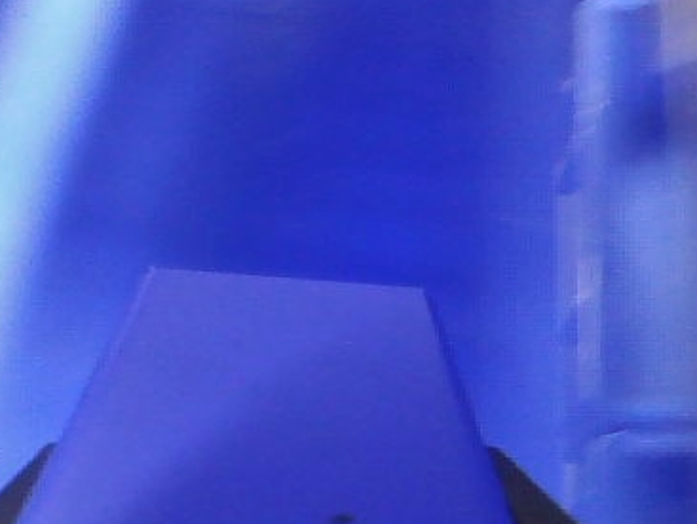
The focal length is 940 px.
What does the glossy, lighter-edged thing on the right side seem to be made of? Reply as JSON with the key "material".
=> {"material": "possibly plastic"}
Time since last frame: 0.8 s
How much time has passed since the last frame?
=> It has been 0.8 seconds since the last frame.
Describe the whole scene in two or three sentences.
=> The view is blurry and has a strong blue tint. A flat, blue-violet shape with a straight top edge and slanted sides fills the lower part of the picture, with dark parts at both bottom corners. Behind it is a deep blue surface, with a pale streak on the left and a lighter, glossy-looking edge on the right.
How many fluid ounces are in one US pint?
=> 16 fluid ounces
Is the surface at x=238, y=505 more distant from the camera than 13 centimeters? (Y/N)
=> N
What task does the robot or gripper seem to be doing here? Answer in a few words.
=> Unclear, perhaps handling a flat-sided object
Checking: how far is the spot located at x=272, y=485 from my camera right now? Measure in centimeters.
=> About 9.0 centimeters
camera to the surface at x=395, y=302 distance pls
Measure in centimeters.
=> About 13.3 centimeters
